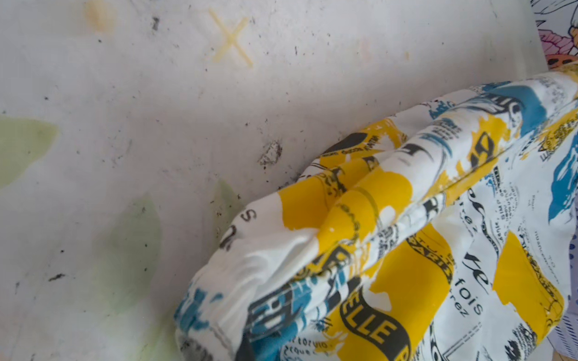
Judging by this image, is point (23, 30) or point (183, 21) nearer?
point (23, 30)

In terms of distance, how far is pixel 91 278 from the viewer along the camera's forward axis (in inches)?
4.26

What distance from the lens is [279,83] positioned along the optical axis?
0.18 m

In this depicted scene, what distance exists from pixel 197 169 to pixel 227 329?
0.260 ft

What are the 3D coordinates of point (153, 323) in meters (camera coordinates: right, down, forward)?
(-0.060, 0.059, 0.126)

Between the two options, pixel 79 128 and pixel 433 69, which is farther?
pixel 433 69

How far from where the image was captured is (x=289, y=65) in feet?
0.60

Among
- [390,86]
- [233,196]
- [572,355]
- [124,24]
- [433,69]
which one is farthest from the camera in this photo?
[572,355]

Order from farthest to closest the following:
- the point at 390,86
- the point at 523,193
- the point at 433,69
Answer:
the point at 433,69, the point at 523,193, the point at 390,86

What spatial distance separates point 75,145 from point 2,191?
0.03 metres

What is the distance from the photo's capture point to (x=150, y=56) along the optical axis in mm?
124

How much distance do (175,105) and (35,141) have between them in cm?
5.7

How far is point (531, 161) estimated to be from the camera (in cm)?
27.6

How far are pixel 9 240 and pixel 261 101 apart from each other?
126 millimetres

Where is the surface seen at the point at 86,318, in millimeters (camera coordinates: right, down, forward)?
(-78, 50, 107)

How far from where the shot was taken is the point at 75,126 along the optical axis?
0.340 feet

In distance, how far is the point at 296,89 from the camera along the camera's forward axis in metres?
0.19

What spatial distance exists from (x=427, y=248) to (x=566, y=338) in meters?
0.55

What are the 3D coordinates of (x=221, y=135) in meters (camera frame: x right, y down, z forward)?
(-0.034, -0.021, 0.150)

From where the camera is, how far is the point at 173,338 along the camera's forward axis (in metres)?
0.13

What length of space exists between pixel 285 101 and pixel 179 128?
2.71 inches

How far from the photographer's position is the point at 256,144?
0.17m

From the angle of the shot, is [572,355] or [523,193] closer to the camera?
[523,193]
